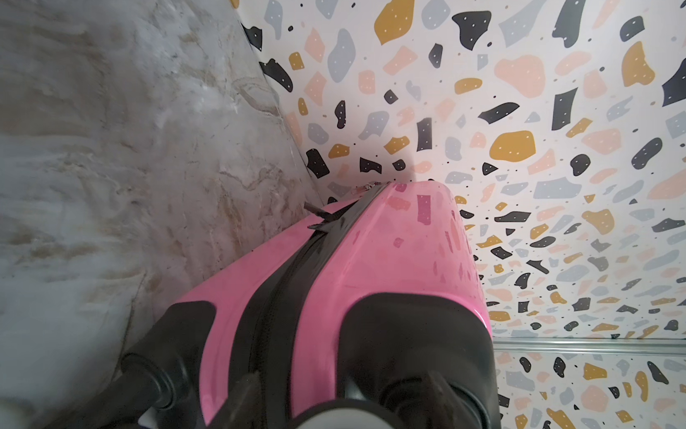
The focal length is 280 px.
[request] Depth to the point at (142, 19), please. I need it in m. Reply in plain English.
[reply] Seen from the camera, the point at (142, 19) lies at a depth of 0.232 meters.
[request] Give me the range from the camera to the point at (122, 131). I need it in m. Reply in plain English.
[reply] The point at (122, 131) lies at roughly 0.205 meters from the camera.
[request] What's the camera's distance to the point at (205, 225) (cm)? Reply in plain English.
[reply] In camera coordinates, the point at (205, 225) has a depth of 26.2 centimeters.
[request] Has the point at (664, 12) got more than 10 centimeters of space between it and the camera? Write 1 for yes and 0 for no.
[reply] 1
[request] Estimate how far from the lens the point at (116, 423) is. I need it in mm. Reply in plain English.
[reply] The point at (116, 423) has a depth from the camera of 146 millimeters.
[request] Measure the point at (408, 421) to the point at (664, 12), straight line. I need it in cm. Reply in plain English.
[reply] distance from the point at (408, 421) to the point at (664, 12) is roughly 47.4 centimeters
